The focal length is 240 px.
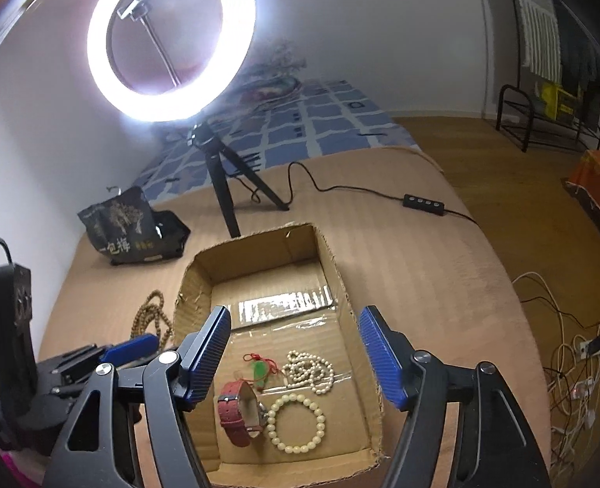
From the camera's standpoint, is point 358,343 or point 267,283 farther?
point 267,283

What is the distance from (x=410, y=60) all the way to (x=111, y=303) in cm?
181.3

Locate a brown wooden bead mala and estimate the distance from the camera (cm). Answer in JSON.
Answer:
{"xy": [150, 319], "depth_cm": 29.8}

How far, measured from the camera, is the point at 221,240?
38.7 centimetres

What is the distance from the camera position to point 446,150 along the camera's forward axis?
3.398ft

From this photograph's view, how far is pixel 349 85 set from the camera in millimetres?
1014

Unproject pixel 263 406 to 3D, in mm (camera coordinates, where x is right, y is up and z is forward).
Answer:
(-35, -158, 193)

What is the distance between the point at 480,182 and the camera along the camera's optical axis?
0.83 metres

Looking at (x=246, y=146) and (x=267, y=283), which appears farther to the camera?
(x=246, y=146)

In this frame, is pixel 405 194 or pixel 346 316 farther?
pixel 405 194

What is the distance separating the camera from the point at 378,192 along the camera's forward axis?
37.9cm

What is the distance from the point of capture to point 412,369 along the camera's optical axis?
0.227ft

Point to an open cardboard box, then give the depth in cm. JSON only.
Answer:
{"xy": [338, 285], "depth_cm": 22.7}

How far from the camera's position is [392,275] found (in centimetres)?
27.5

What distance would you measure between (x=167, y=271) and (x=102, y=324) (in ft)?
0.58

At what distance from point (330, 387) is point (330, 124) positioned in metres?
0.69

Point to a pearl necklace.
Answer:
[309,371]

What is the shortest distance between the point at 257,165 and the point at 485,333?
56.8 cm

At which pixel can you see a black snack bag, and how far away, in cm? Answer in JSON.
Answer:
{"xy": [123, 225], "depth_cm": 34.5}

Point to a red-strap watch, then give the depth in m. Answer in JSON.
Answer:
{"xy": [240, 410], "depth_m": 0.155}

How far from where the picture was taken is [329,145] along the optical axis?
0.56 m

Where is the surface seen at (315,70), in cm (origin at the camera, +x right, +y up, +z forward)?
(9.8, 103.5, 115.8)

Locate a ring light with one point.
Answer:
(168,50)
